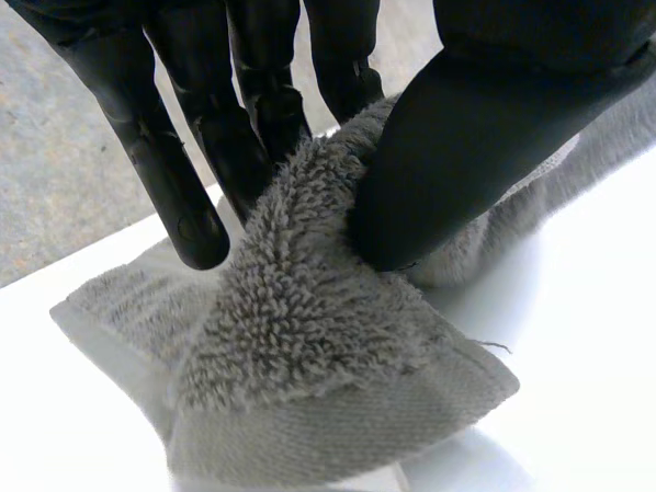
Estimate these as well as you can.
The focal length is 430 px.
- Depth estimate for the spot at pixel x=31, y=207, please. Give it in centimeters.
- About 51.3 cm.
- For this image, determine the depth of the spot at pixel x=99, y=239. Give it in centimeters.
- It's roughly 55.5 cm from the lens.
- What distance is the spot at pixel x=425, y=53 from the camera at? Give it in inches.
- 28.8 in, roughly.
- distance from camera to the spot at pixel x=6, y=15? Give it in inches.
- I'd say 18.4 in.
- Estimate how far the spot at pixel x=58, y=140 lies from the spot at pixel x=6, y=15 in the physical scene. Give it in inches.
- 5.3 in or so.
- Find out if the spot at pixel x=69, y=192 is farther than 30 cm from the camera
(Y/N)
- Y
